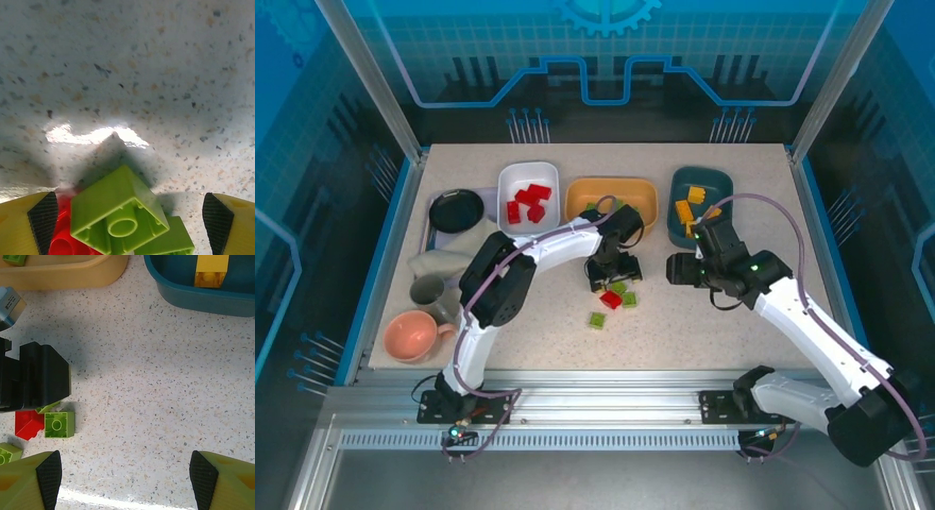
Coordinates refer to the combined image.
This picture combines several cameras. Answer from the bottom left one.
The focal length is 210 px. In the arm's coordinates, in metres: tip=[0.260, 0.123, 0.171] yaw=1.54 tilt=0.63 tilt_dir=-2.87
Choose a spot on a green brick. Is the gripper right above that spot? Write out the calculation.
Green brick: at (59, 424)
Spot straight below the gripper: (153, 431)
Gap right in the image: about -0.113 m
Gap up in the image: about 0.010 m
Image right, in the arm's axes = (cos(yaw), sin(yaw)) = (cos(1.54), sin(1.54)) = (0.031, 1.000)
Image up, in the arm's axes = (-sin(yaw), cos(yaw)) = (-1.000, 0.031)
Move = gap right * image right + gap up * image up = -0.113 * (0.031, 1.000) + 0.010 * (-1.000, 0.031) = (-0.014, -0.113) m
Target = tip + move = (0.260, 0.123) + (-0.014, -0.113) = (0.246, 0.010) m
Length of the move = sqrt((-0.014)^2 + (-0.113)^2) = 0.114 m
Lined up (within 0.02 m)? 0.114 >= 0.02, so no
